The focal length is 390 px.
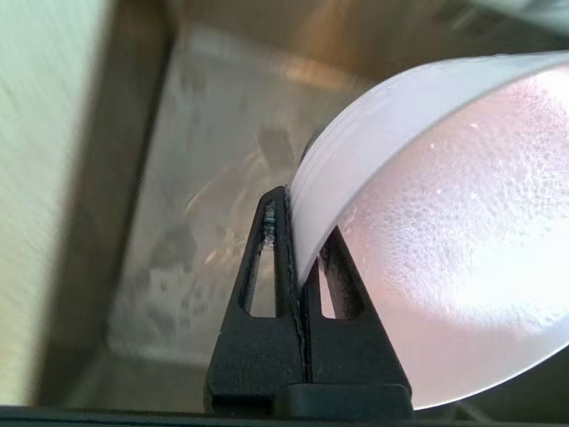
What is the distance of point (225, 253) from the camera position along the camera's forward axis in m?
0.434

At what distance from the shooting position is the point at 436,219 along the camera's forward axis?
0.167 meters

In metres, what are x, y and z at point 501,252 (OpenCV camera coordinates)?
(0.092, 0.017, 0.172)

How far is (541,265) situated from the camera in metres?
0.169

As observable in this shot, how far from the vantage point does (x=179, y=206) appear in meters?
0.410

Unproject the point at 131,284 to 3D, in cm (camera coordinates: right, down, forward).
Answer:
(-16.5, 7.6, 40.0)

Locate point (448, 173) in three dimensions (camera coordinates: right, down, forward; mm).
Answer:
(64, -16, 157)

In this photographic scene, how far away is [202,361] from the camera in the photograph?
440 millimetres

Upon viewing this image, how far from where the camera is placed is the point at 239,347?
0.078 m

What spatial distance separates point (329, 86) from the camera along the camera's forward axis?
0.432 meters

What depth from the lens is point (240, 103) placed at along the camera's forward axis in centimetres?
41.3

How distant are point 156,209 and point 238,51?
7.27 inches

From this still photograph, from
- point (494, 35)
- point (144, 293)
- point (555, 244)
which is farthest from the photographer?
point (144, 293)

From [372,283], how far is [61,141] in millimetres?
183

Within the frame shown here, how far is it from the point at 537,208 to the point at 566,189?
0.038ft

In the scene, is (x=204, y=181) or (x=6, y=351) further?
(x=204, y=181)

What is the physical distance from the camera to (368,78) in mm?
412

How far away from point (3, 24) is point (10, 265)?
13.3 cm

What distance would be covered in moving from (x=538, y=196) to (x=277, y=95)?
0.308m

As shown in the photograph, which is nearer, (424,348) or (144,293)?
(424,348)

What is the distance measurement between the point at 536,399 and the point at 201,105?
1.543ft

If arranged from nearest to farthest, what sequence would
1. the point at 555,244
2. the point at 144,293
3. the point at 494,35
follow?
the point at 555,244
the point at 494,35
the point at 144,293
